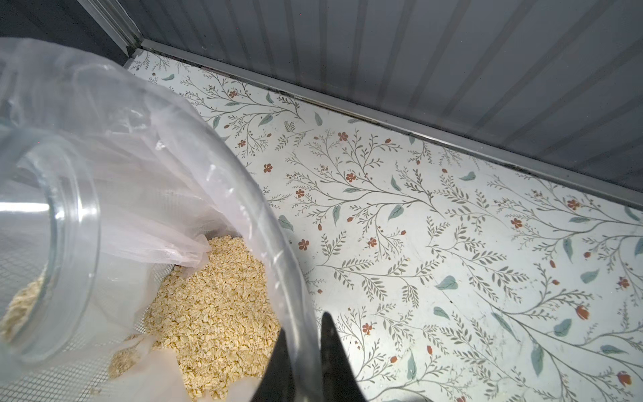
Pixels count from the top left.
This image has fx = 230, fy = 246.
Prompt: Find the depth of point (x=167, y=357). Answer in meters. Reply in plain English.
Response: Point (x=167, y=357) is at a depth of 0.274 m.

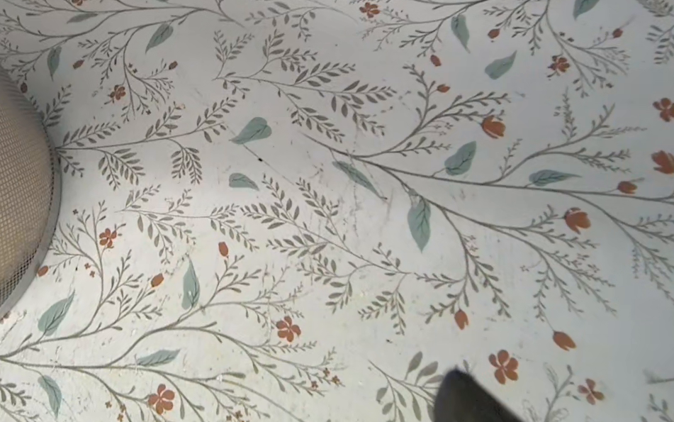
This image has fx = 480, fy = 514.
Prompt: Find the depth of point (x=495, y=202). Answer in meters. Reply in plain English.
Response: Point (x=495, y=202) is at a depth of 0.374 m.

